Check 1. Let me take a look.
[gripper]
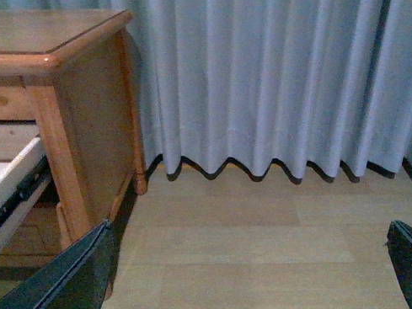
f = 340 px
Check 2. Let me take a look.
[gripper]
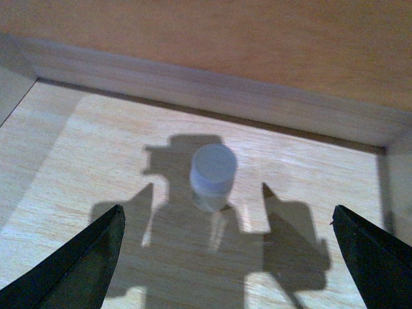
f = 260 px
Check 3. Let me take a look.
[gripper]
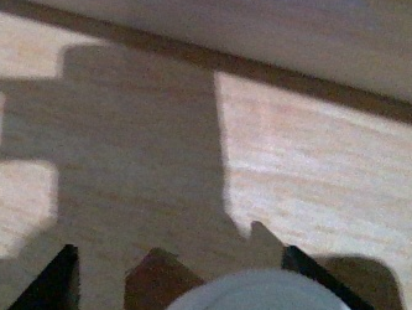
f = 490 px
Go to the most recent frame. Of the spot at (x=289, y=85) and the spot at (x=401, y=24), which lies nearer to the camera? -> Between the spot at (x=289, y=85) and the spot at (x=401, y=24), the one that comes first in depth is the spot at (x=401, y=24).
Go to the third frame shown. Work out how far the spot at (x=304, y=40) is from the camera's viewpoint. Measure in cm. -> The depth of the spot at (x=304, y=40) is 12.9 cm.
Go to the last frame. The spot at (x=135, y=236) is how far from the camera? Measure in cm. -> The scene depth at the spot at (x=135, y=236) is 11.9 cm.
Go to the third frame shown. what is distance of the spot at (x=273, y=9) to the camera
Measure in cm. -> Looking through the camera, the spot at (x=273, y=9) is about 12.0 cm away.
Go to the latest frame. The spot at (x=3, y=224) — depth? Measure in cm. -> The estimated depth of the spot at (x=3, y=224) from the camera is 11.5 cm.
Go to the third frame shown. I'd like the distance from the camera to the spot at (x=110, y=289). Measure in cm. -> Seen from the camera, the spot at (x=110, y=289) lies at a depth of 11.2 cm.
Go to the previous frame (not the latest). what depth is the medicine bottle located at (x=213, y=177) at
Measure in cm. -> In camera coordinates, the medicine bottle located at (x=213, y=177) has a depth of 13.7 cm.
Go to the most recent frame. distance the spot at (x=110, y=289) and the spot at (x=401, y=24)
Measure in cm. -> The estimated distance from the spot at (x=401, y=24) to the spot at (x=110, y=289) is 8.8 cm.
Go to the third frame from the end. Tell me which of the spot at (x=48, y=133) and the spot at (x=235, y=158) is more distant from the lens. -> Seen from the camera, of the spot at (x=48, y=133) and the spot at (x=235, y=158) the further one is the spot at (x=235, y=158).
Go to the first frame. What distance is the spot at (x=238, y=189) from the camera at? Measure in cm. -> The camera's distance to the spot at (x=238, y=189) comes out to 102.7 cm.
